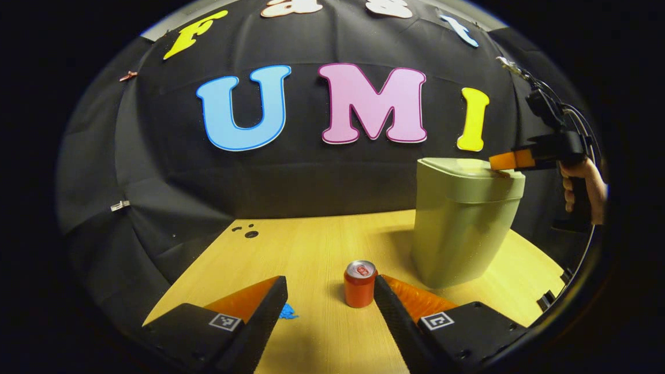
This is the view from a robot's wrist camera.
nearer of the wooden table near (313, 244) and the red can near (360, 283)	the red can
depth at pixel (196, 107)	47.4 cm
farther of the small blue scrap near (287, 314) and pixel (291, 226)	pixel (291, 226)
camera-nearest of pixel (372, 96) and pixel (212, 318)	pixel (212, 318)
pixel (336, 338) range from camera	22.2 cm
the pale green bin near (463, 220) observed depth	24.5 cm
camera-to-pixel (206, 249) distance	51.5 cm
